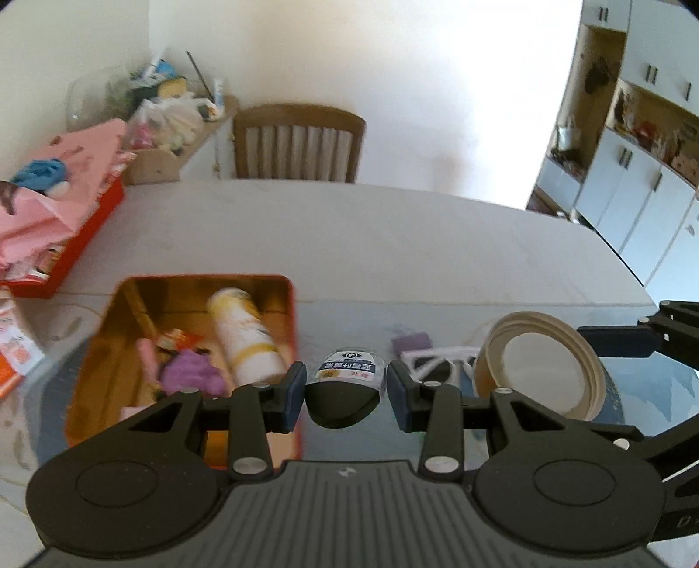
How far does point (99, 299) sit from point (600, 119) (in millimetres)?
3400

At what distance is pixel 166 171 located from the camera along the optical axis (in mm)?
547

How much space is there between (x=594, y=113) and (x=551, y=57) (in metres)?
1.955

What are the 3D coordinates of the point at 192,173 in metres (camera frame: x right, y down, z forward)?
(-0.345, -0.266, 0.647)

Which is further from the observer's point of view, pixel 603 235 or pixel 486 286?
pixel 603 235

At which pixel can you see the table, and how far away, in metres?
[371,236], 0.475 metres

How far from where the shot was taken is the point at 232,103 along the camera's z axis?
0.932 m

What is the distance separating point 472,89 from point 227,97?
89.4 cm

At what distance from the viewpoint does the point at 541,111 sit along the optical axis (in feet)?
3.397

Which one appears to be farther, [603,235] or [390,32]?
[603,235]

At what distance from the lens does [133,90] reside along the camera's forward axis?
0.599 meters

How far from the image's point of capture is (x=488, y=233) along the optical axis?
52.6 cm

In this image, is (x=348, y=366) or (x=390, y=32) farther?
(x=390, y=32)

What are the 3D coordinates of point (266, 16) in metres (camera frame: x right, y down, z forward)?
(-0.261, -0.903, 0.769)

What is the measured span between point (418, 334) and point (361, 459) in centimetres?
14.2

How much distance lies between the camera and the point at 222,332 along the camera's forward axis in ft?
0.865

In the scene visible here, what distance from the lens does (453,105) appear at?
103.9cm

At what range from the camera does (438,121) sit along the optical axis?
1.088 meters

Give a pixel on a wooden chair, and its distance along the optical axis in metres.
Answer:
(299, 142), 1.068 metres
